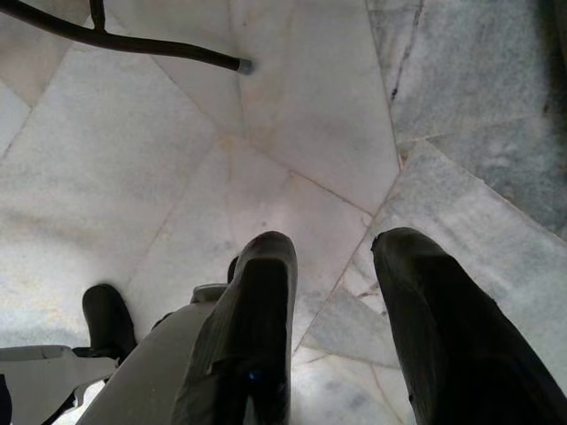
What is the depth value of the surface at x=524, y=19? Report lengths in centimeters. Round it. ~64 centimeters
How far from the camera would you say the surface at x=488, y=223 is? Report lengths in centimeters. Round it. ~63 centimeters
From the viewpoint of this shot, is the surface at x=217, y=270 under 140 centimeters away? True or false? true
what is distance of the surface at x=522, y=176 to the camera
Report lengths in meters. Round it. ~0.63 meters
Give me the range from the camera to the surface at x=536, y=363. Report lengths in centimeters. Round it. ~6 centimeters
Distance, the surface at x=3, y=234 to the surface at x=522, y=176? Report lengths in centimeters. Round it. ~94 centimeters
